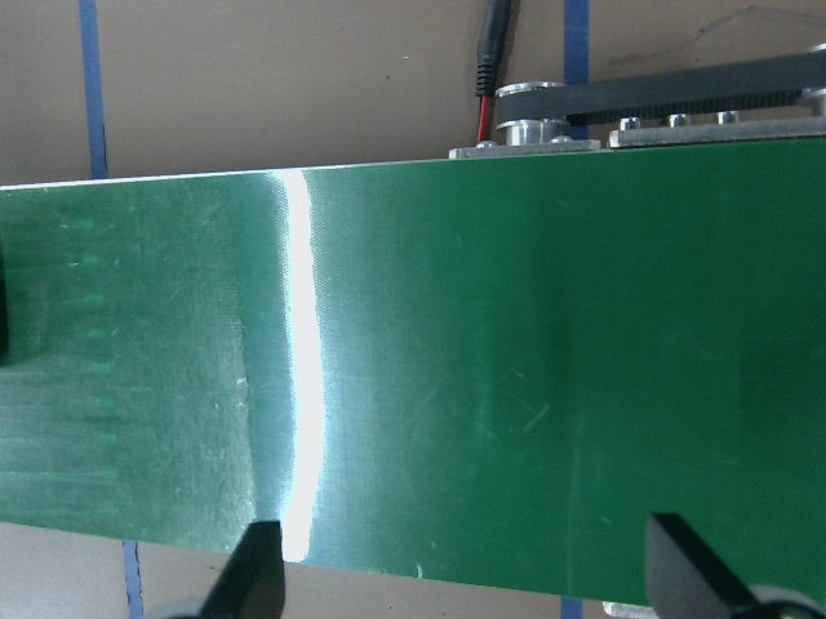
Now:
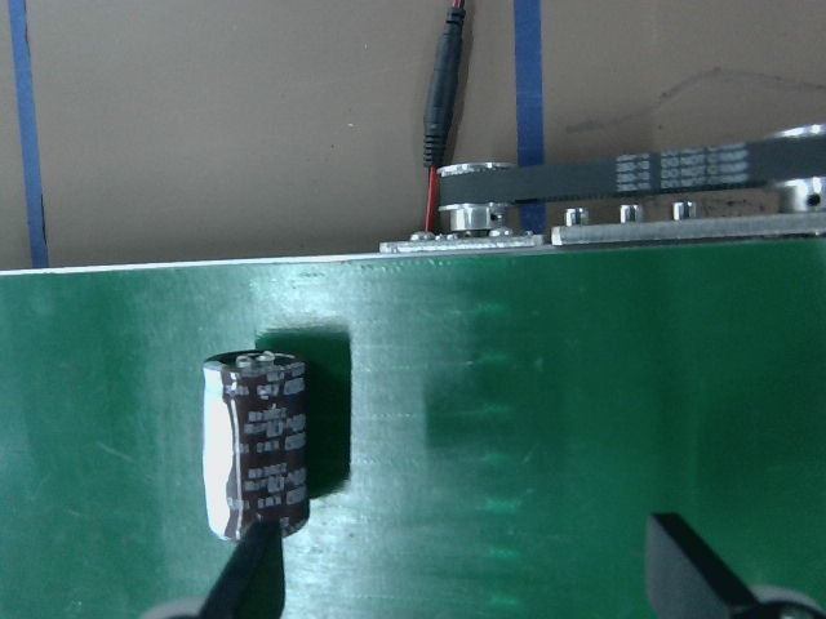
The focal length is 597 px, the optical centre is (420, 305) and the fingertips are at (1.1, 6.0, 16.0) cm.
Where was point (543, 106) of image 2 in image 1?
[589, 40]
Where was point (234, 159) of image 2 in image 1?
[292, 88]
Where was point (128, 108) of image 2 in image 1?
[190, 41]
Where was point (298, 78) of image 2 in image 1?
[356, 13]
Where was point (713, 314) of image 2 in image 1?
[754, 206]
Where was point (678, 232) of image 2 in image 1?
[724, 134]
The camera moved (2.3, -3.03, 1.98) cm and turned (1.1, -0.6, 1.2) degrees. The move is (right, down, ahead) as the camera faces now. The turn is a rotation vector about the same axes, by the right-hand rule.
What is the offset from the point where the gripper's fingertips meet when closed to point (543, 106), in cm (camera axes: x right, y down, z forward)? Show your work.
Same point in image 1: (589, 40)
Lens distortion: small
Corrected for the turn = (589, 40) rotated by (-1.1, 0.6, -1.2) degrees = (589, 49)
Parallax in y = 49 - 106 = -57 px
Pixels from centre = 49 - 305 = -256 px
Depth = (focal length · move down - pixels from centre · move ahead) / parallax = (597 · (-3.03) - (-256) · 1.98) / (-57) = (-1808.91 - (-506.88)) / (-57) = -1302.03 / (-57) = 22.8 cm
Right of the camera = (x - centre x) · depth / focal length = (543 - 420) · 22.8 / 597 = 4.7 cm
Down from the camera = (y - centre y) · depth / focal length = (106 - 305) · 22.8 / 597 = -7.6 cm
Offset = (right, down, depth) - fingertips = (4.7, -7.6, 22.8) - (1.1, 6.0, 16.0) = (3.6, -13.6, 6.8) cm
Between the fingers? no
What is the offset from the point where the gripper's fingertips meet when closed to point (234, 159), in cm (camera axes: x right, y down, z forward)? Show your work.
Same point in image 1: (292, 88)
Lens distortion: small
Corrected for the turn = (292, 88) rotated by (-1.1, 0.6, -1.2) degrees = (295, 104)
Parallax in x = 295 - 234 = 61 px
Pixels from centre = 295 - 420 = -125 px
Depth = (focal length · move right - pixels from centre · move ahead) / parallax = (597 · 2.3 - (-125) · 1.98) / 61 = (1373.1 - (-247.5)) / 61 = 1620.6 / 61 = 26.6 cm
Right of the camera = (x - centre x) · depth / focal length = (234 - 420) · 26.6 / 597 = -8.3 cm
Down from the camera = (y - centre y) · depth / focal length = (159 - 305) · 26.6 / 597 = -6.5 cm
Offset = (right, down, depth) - fingertips = (-8.3, -6.5, 26.6) - (1.1, 6.0, 16.0) = (-9.4, -12.5, 10.6) cm
Between the fingers? no
